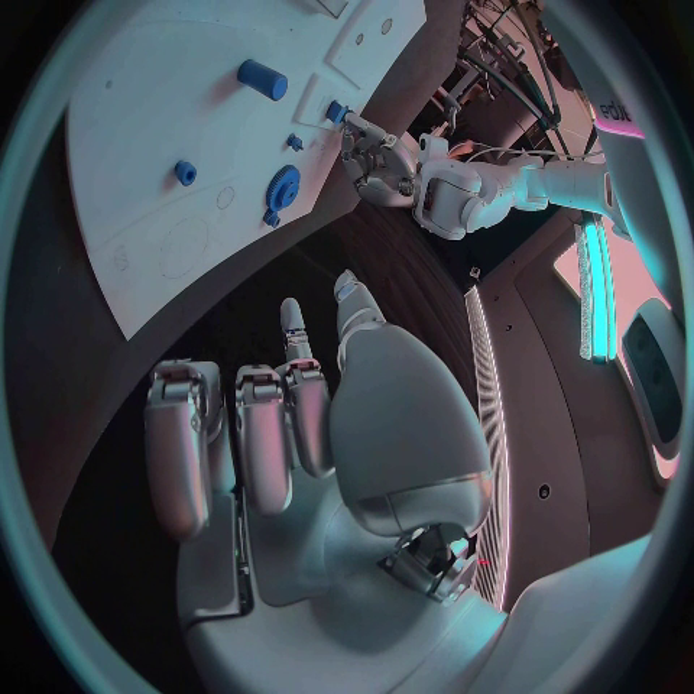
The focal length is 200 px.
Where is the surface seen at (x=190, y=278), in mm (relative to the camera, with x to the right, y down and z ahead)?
(-190, -70, 196)

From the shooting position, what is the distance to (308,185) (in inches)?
12.60

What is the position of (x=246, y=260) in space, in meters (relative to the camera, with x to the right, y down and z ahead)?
(-0.182, -0.133, 0.334)

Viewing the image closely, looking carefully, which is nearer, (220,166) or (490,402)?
(220,166)

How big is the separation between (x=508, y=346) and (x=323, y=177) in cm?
216.6

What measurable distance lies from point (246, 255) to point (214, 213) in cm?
15.7

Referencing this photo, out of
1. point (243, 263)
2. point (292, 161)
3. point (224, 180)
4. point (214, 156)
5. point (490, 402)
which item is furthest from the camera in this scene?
point (490, 402)

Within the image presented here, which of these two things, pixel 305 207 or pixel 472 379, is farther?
pixel 472 379

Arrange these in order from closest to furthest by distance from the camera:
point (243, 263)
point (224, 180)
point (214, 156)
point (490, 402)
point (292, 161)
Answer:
point (214, 156) < point (224, 180) < point (292, 161) < point (243, 263) < point (490, 402)

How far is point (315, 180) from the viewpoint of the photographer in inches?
12.82

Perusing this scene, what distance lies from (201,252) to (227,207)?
2.10 inches

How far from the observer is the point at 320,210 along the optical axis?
48.1 centimetres

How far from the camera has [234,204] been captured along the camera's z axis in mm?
190

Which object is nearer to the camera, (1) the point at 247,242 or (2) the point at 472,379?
(1) the point at 247,242

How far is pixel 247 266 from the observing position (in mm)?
355

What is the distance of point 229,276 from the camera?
31.2 cm

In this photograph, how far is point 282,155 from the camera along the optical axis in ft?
0.653

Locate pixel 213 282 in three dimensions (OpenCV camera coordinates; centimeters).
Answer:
(-21.3, -8.6, 27.7)

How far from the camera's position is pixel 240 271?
339 millimetres

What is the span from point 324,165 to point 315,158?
48mm

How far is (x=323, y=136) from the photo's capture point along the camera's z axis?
0.234 meters

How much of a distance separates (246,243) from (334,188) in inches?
11.67

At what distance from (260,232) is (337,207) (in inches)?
15.67
